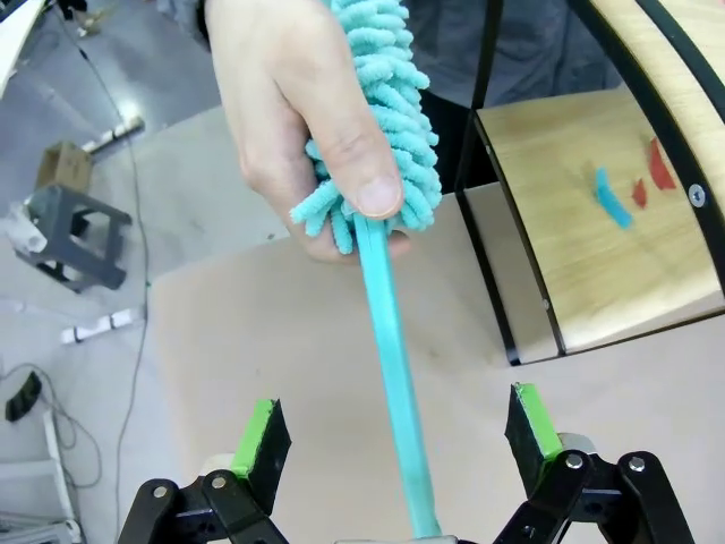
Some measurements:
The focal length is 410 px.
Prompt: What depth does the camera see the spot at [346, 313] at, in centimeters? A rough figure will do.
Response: 44

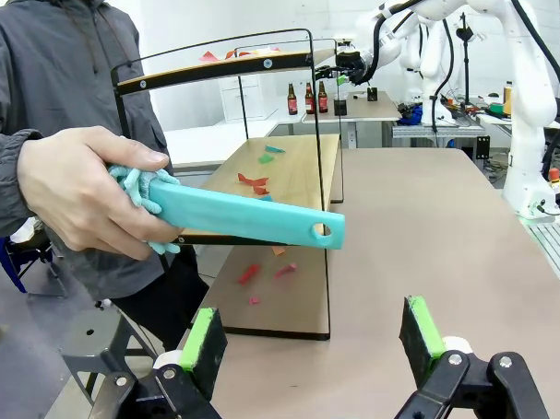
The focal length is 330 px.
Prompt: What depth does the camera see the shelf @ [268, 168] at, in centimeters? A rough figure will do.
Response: 53

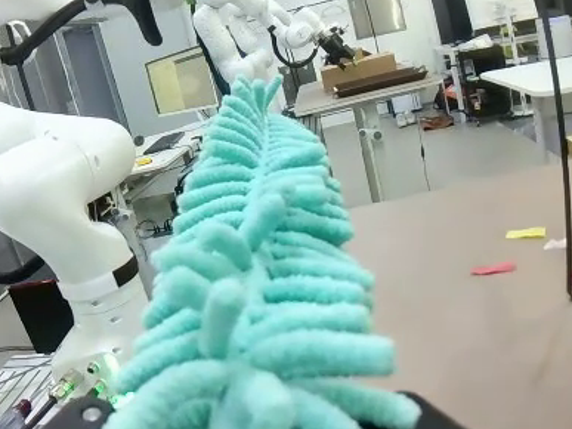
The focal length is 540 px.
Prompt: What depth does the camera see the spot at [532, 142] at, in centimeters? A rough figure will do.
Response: 386

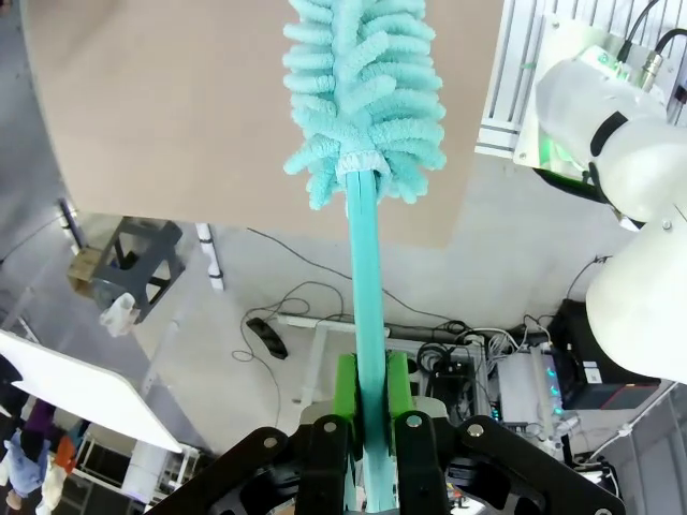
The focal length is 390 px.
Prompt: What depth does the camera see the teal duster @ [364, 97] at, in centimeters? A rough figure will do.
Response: 12

